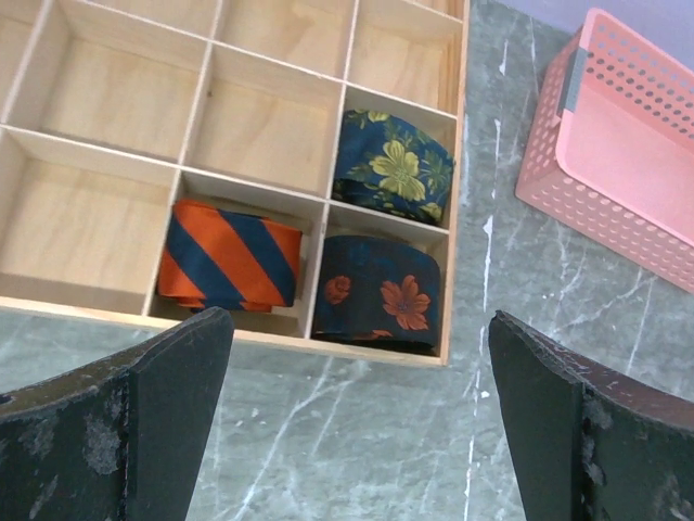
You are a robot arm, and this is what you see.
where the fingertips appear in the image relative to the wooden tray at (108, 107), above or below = Below.
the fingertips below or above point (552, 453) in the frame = Above.
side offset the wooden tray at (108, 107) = Left 21 centimetres.
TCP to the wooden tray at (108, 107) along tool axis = 24 centimetres.
